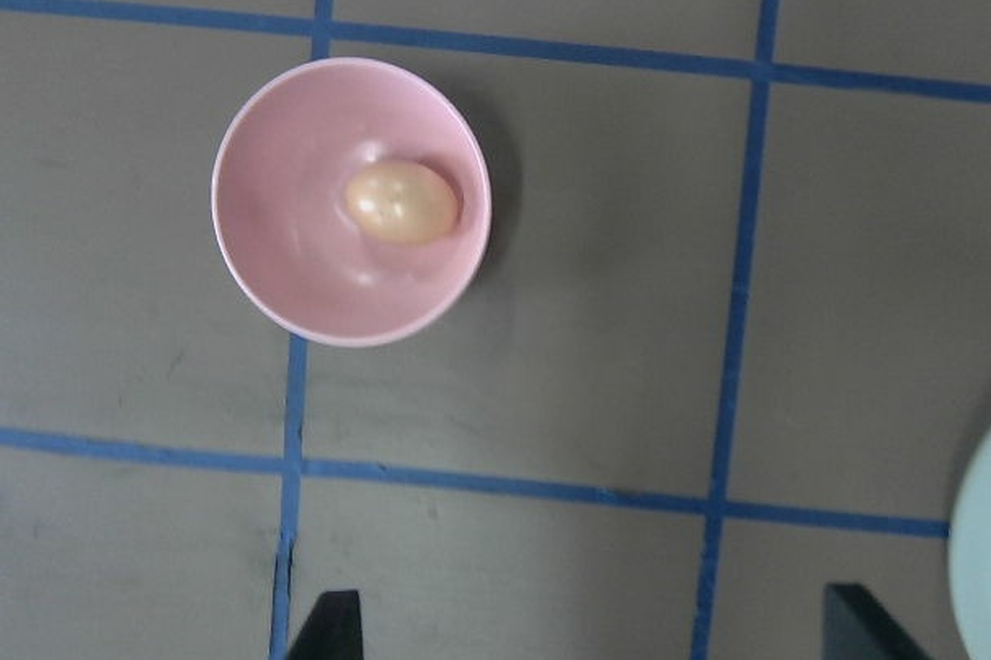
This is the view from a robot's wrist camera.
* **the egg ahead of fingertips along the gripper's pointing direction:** 9.0 inches
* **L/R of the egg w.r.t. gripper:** left
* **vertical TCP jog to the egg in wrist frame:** up 3.9 inches
